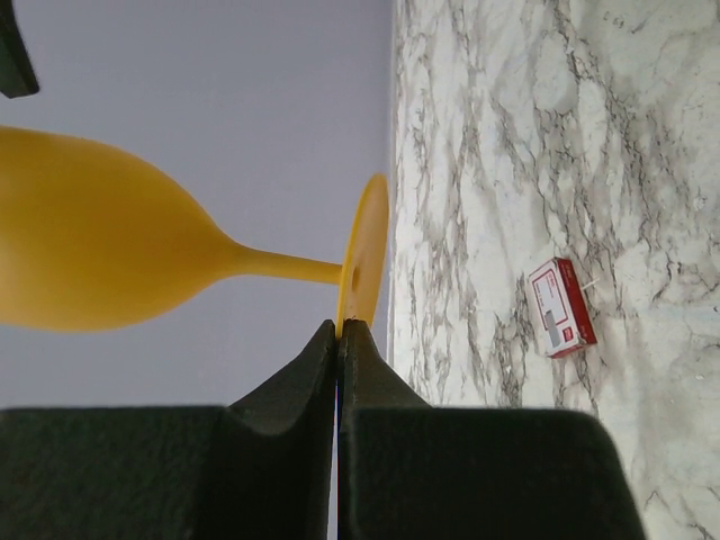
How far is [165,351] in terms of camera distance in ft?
2.115

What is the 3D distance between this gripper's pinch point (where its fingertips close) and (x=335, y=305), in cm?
57.3

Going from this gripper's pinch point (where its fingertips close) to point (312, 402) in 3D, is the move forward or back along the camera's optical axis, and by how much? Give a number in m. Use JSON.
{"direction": "back", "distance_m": 0.069}

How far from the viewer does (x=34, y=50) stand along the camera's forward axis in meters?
0.627

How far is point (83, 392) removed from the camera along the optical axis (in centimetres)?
60.9

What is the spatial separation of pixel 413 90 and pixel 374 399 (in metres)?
0.666

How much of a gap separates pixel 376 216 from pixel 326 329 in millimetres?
55

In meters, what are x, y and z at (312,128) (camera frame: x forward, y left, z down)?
(0.738, 0.087, -0.246)

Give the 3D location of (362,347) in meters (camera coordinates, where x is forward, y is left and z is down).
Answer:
(0.116, 0.000, 0.019)

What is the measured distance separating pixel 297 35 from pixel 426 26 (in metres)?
0.240

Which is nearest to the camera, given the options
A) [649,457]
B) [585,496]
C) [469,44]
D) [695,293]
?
[585,496]

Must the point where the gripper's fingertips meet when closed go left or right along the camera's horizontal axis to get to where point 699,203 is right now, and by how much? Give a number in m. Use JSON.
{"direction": "right", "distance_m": 0.199}

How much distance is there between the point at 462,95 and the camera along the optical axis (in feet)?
1.705

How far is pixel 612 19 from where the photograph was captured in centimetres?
31.3

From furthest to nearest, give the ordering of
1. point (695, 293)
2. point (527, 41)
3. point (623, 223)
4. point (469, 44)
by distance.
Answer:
point (469, 44) → point (527, 41) → point (623, 223) → point (695, 293)

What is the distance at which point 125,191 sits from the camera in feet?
0.501

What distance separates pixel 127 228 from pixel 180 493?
0.142 meters

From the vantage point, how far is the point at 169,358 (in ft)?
2.116

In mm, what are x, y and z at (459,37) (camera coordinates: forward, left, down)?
(532, -116, -289)

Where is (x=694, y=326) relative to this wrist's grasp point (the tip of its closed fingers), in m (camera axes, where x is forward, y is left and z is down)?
(0.100, -0.196, 0.011)

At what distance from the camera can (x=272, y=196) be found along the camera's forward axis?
2.328 ft

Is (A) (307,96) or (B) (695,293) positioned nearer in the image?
(B) (695,293)

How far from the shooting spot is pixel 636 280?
0.941 ft

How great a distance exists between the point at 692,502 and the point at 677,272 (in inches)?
5.12

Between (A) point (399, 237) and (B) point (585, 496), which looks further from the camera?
(A) point (399, 237)

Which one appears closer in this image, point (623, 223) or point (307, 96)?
point (623, 223)

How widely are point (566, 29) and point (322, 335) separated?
0.365 metres
